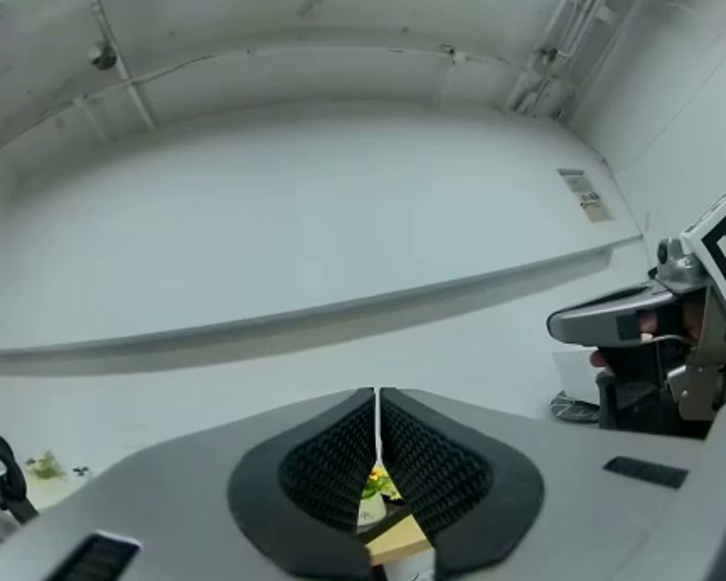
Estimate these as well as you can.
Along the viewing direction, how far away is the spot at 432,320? 130 cm
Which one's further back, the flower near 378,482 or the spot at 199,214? the spot at 199,214
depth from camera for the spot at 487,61 142 cm
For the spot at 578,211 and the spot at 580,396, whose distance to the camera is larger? the spot at 578,211
